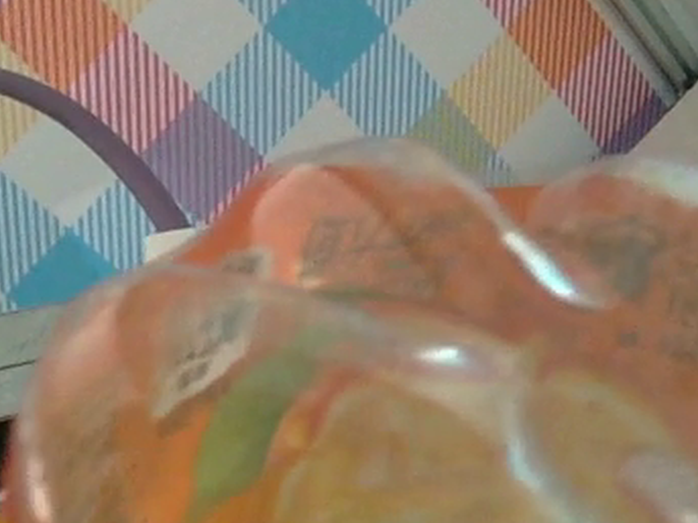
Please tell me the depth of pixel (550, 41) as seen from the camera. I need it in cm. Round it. 82 centimeters
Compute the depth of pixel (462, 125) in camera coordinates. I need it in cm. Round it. 82 centimeters
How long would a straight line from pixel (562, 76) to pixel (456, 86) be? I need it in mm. 120 millimeters
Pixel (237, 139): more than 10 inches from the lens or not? yes
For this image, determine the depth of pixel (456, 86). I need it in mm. 806 millimeters
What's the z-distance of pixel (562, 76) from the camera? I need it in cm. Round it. 84 centimeters
